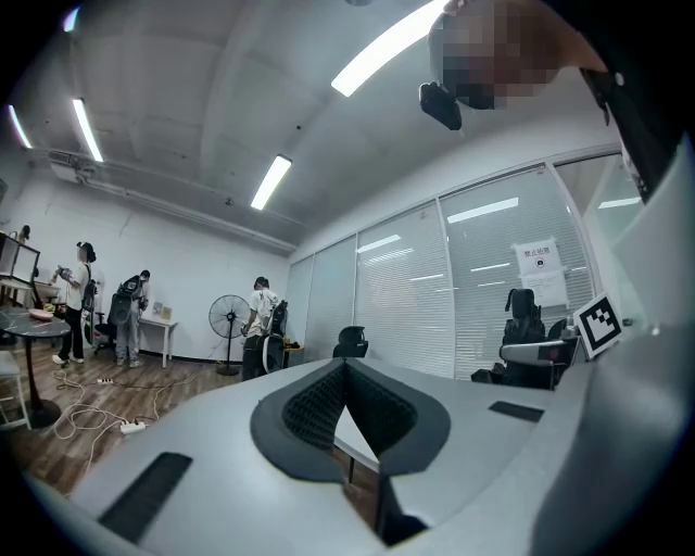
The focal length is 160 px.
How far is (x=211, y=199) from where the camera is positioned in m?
2.652

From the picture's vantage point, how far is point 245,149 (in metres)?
2.064

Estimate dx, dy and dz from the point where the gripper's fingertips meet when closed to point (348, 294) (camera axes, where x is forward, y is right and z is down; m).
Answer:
(1.956, 0.015, 0.163)

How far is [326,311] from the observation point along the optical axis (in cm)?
233.3

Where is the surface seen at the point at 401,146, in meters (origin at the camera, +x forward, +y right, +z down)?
(1.886, 0.777, -1.866)

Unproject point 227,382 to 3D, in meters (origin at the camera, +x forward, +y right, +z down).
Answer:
(1.970, -1.855, 1.646)

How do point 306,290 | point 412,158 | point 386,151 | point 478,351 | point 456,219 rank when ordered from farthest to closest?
point 306,290 > point 386,151 > point 412,158 > point 456,219 > point 478,351

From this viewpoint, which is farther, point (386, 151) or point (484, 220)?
point (386, 151)

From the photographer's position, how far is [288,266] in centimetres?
382.4

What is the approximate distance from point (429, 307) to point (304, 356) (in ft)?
6.990

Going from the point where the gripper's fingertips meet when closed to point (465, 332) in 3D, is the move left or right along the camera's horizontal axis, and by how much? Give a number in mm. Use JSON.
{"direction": "right", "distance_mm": 886}

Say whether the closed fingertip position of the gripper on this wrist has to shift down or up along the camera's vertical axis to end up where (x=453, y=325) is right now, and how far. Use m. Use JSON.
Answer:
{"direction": "down", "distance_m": 0.314}

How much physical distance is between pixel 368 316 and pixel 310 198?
273.2cm

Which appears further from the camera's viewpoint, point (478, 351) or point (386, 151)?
point (386, 151)

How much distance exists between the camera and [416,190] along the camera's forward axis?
1601 millimetres

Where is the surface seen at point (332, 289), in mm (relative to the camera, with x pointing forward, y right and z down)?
(2325, -192, 166)

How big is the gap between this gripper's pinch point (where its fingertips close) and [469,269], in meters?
1.392

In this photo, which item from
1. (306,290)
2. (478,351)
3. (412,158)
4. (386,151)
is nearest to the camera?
(478,351)

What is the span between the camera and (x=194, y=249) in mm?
2567

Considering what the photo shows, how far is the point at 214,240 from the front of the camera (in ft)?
9.363

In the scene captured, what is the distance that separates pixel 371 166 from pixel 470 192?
1626mm

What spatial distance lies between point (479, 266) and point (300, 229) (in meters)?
3.564

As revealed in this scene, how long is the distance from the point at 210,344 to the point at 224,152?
3.572m

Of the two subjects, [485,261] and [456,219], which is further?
[456,219]

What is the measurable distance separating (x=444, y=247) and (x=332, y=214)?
6.621 ft

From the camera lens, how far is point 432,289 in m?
1.309

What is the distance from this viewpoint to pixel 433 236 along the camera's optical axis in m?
1.388
